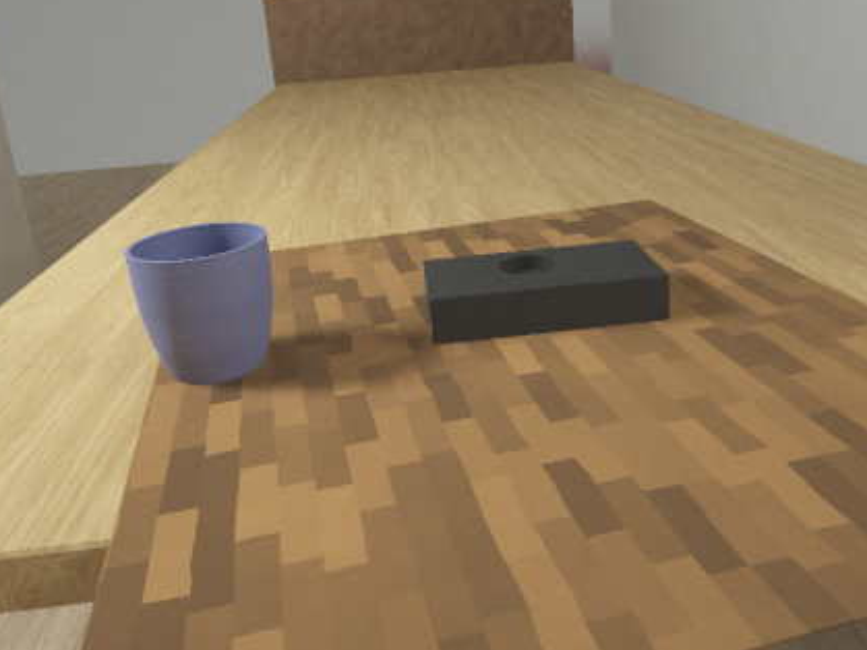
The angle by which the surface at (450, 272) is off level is 0°.
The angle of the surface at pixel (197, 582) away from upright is 90°.
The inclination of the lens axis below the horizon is 22°.
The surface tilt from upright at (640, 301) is 0°.
